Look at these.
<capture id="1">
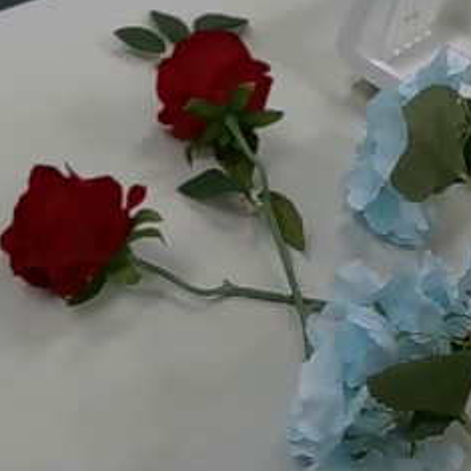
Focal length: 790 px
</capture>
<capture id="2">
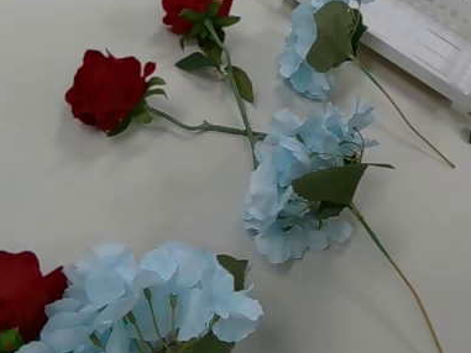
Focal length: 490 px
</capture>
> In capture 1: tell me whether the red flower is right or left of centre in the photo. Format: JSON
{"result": "left"}
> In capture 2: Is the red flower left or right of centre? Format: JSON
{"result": "left"}
